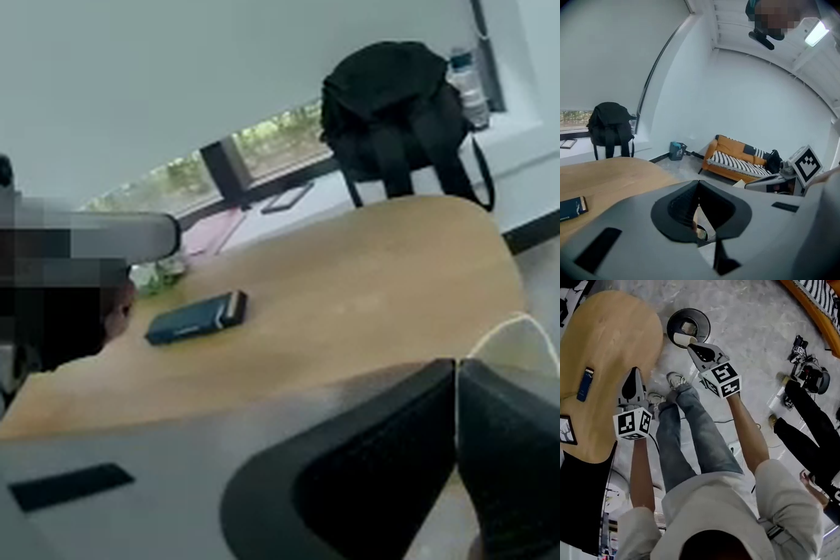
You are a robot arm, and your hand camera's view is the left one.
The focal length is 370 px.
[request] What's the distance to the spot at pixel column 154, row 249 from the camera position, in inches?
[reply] 8.9in
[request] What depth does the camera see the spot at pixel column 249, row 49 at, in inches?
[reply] 37.6in
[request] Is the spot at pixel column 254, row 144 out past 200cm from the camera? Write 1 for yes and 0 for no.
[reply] 0
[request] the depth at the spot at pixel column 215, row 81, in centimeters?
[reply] 101.3cm
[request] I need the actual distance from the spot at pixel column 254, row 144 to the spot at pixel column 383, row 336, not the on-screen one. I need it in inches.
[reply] 39.1in
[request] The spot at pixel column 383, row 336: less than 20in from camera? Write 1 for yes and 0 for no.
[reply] 1
